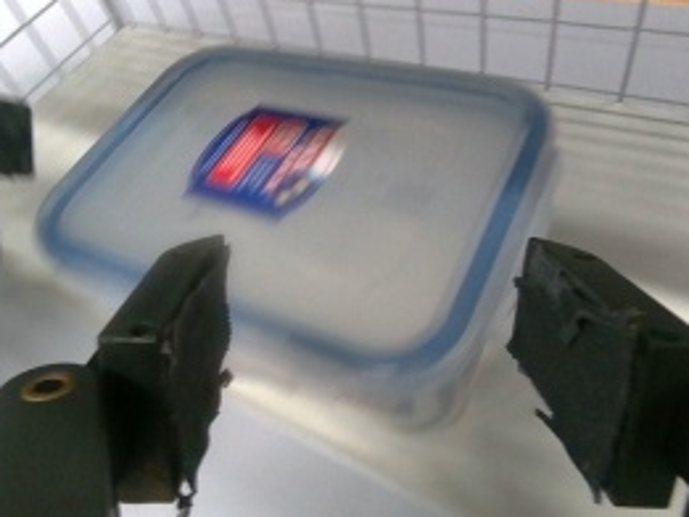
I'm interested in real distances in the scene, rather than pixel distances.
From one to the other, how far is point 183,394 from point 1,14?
0.434m

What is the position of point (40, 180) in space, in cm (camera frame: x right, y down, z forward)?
(-13.7, -3.5, 25.1)

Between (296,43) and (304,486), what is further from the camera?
(296,43)

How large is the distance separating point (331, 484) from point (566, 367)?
0.096 metres

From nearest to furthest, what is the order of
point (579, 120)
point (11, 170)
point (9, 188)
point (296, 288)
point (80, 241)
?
1. point (296, 288)
2. point (80, 241)
3. point (11, 170)
4. point (579, 120)
5. point (9, 188)

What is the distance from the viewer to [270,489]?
16.4cm

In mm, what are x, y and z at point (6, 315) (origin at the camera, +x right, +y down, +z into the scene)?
(-136, 23, 224)

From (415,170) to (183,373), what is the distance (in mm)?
82

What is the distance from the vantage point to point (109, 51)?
308mm

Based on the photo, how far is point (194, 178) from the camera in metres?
0.152

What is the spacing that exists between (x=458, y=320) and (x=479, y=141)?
0.049m

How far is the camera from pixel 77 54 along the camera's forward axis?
0.313 m

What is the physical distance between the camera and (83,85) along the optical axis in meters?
0.292

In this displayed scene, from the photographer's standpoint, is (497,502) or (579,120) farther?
(579,120)

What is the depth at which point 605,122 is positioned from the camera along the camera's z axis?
0.203 metres

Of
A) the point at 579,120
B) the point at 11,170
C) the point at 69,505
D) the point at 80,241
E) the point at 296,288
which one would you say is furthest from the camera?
the point at 579,120

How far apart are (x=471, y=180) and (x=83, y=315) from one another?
0.158 meters

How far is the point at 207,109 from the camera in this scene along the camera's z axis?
16.9 cm

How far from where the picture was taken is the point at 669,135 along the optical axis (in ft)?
0.636

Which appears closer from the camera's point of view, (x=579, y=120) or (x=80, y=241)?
(x=80, y=241)

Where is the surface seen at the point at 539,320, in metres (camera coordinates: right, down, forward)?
(0.032, 0.010, 0.095)

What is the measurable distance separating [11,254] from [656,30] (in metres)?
0.274

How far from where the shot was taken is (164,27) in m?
0.309
